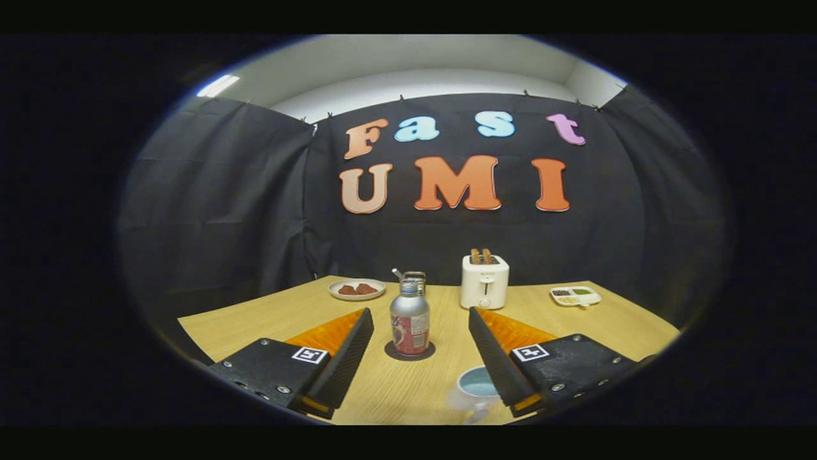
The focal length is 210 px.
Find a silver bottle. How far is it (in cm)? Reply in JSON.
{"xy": [410, 322], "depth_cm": 33.8}
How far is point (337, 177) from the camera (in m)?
1.196
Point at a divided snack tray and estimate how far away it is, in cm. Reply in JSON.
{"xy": [575, 296], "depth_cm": 52.1}
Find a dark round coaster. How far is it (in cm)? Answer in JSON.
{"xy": [410, 356], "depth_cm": 35.6}
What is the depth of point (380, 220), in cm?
108.6
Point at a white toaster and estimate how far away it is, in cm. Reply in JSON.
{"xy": [484, 281], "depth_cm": 51.7}
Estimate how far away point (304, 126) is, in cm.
115.1
